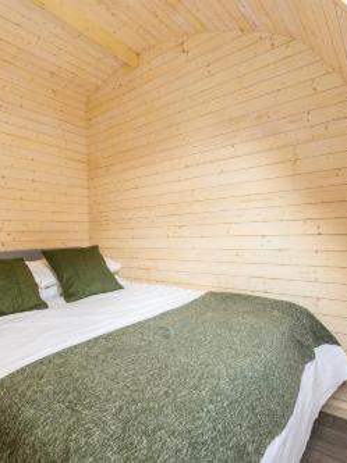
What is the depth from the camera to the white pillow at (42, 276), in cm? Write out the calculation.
Opposite edges: (35, 260), (49, 287)
True span across the line of sight ≈ 22.1 cm
Span in pixels = √((49 - 35)² + (287 - 260)²) = 30 px
Focal length ≈ 310 px
Depth = focal length · true span / span in pixels = 310 · 22.1 / 30 = 228.4 cm
